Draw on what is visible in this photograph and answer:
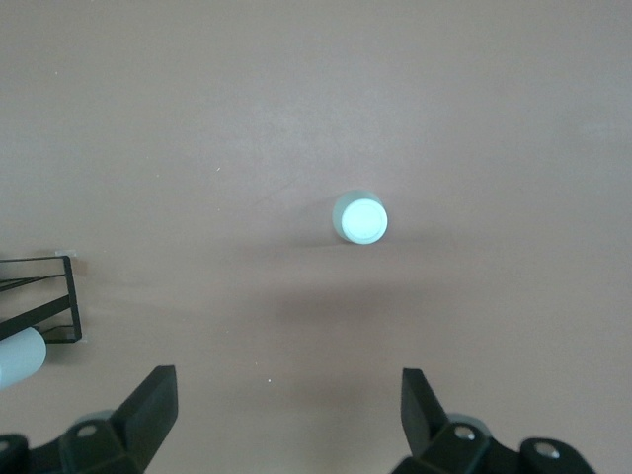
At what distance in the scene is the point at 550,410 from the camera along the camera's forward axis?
59.6 centimetres

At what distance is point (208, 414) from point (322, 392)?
0.601 feet

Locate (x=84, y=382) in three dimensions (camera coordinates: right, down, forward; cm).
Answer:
(-36.6, 22.6, 59.2)

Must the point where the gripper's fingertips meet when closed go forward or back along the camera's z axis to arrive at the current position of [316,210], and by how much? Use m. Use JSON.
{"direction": "forward", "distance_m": 0.386}

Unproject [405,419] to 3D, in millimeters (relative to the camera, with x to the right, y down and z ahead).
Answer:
(32, 66, 139)

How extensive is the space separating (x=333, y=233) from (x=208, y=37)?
12.57 inches

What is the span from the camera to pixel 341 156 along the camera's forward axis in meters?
0.54

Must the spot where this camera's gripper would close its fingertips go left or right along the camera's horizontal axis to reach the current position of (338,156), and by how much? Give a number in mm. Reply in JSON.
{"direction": "right", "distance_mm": 39}

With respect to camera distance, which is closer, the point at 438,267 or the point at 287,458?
the point at 438,267

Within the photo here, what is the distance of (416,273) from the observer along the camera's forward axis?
56.4 cm

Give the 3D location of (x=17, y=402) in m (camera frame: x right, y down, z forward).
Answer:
(-0.475, 0.259, 0.598)

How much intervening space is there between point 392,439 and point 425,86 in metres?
0.54

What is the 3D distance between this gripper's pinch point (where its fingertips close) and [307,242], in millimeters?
397

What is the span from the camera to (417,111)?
0.53 metres

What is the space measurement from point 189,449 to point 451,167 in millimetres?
597

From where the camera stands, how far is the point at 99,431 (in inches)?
4.15

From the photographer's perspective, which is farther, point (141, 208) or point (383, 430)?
point (383, 430)

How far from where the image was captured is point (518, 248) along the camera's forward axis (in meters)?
0.56

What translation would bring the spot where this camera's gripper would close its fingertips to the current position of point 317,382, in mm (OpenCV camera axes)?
(9, 163, 427)

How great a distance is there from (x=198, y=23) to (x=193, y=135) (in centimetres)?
15.0

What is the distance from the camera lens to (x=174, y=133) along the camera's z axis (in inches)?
21.07

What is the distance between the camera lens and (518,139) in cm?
53.4

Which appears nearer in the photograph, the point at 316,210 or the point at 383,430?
the point at 316,210

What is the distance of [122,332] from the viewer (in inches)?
22.82

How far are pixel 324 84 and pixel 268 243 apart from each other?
0.775 ft
